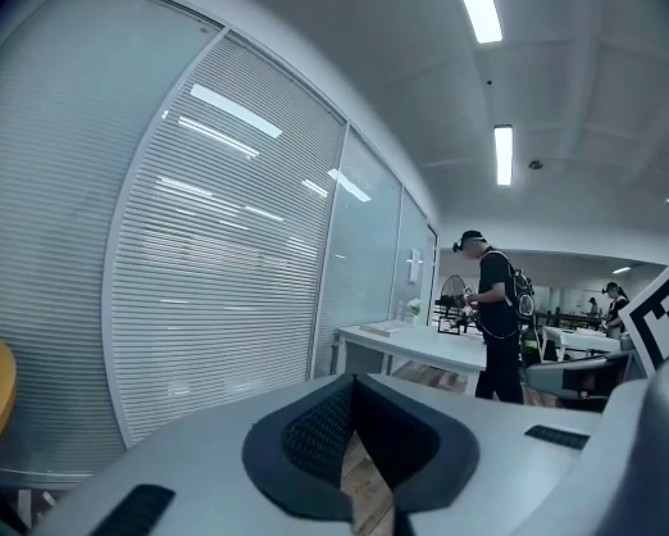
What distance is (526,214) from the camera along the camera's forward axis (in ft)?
8.383

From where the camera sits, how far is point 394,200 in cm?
201.1

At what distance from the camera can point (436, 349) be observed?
99.5 centimetres

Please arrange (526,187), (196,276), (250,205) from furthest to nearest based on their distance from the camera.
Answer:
(526,187) > (250,205) > (196,276)

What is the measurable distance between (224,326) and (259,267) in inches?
12.84

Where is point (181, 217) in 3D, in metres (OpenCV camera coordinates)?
(-0.623, -0.209, 0.682)

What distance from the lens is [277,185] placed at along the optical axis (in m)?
1.009

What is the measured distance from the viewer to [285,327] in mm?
1066

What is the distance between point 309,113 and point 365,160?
2.154ft

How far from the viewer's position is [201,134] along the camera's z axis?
2.283ft

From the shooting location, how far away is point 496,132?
4.701ft

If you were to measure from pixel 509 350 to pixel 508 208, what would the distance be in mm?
3230

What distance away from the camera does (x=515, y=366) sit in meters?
0.957

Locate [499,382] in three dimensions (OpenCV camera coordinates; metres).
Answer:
(1.237, 0.873, 1.018)

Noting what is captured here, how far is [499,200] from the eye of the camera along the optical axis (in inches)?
114.28

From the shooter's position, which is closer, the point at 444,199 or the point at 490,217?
the point at 490,217

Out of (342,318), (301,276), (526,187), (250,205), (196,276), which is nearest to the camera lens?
(196,276)

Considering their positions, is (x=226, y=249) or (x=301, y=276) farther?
(x=301, y=276)

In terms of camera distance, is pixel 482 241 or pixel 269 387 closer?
pixel 269 387

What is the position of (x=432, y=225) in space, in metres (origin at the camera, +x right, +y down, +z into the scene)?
(1.755, -0.801, 3.199)

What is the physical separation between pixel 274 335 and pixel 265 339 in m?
0.056

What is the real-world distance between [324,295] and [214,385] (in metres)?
0.815

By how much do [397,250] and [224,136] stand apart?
6.121 feet
